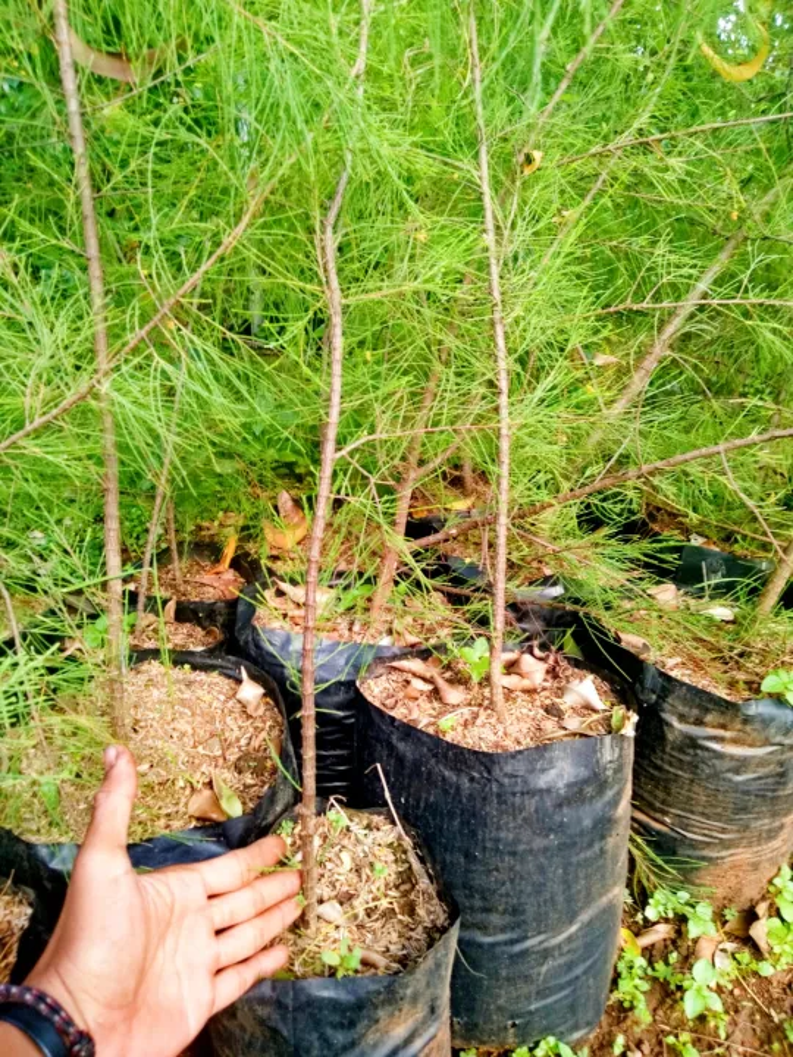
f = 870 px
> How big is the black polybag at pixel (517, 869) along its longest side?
about 33.0 cm
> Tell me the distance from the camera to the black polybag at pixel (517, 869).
about 66.8 cm
